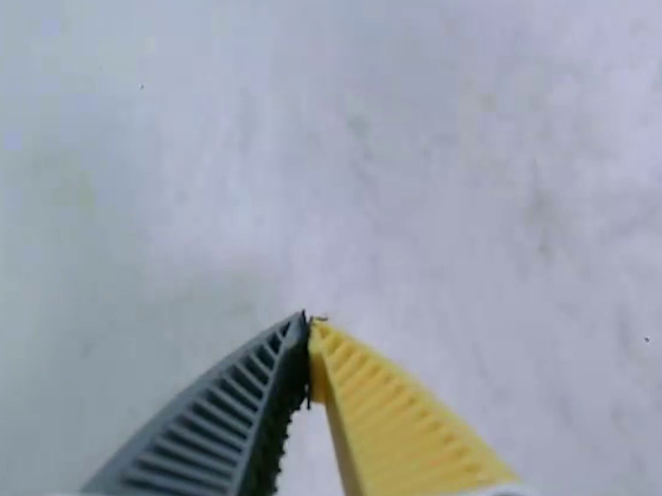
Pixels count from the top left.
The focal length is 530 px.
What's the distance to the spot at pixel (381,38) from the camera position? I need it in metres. approx. 0.211 m
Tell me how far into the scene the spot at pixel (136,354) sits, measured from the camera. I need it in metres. approx. 0.182 m
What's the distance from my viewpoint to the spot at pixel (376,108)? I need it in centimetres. approx. 20.1 cm
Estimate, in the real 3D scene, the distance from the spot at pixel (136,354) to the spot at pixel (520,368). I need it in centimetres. approx. 12.5 cm
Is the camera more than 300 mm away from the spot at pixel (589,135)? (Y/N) N
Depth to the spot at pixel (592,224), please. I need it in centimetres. approx. 17.7 cm
